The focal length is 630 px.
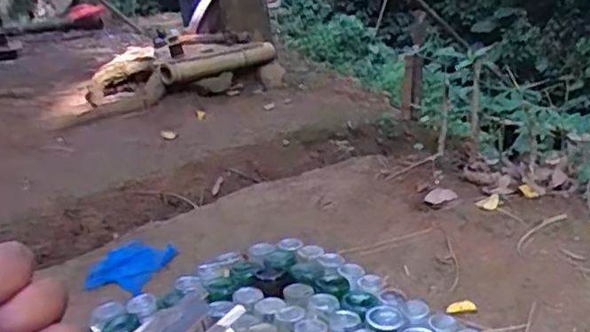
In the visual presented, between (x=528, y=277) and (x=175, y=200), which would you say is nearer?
(x=528, y=277)

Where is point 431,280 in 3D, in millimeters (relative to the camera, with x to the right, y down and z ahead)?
(356, 300, 1625)

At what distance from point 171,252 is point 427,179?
36.85 inches

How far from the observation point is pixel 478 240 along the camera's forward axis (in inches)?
71.18

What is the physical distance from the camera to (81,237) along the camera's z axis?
7.719ft

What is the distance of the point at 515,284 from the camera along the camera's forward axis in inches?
60.74

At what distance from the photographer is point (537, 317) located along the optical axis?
1412mm

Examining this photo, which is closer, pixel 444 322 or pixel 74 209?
pixel 444 322

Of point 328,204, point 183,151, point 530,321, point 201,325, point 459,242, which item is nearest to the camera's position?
point 201,325

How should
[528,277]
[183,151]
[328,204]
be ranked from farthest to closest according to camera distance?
[183,151]
[328,204]
[528,277]

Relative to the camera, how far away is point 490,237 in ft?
5.99

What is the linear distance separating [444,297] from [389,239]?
0.35 meters

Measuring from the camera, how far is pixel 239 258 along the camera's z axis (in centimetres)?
135.8

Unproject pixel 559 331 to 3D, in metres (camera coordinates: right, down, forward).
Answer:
(0.587, 0.368, 1.361)

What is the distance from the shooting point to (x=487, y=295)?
4.937 ft

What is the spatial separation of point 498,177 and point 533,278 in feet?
2.27

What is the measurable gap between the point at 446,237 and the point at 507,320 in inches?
17.74

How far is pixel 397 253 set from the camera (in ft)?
5.88

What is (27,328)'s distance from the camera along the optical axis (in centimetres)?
28.6

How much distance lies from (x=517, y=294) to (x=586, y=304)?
6.29 inches

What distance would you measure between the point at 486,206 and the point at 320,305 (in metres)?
1.02

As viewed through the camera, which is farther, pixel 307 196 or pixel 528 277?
pixel 307 196

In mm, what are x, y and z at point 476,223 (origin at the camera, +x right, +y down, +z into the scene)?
(565, 178, 1930)
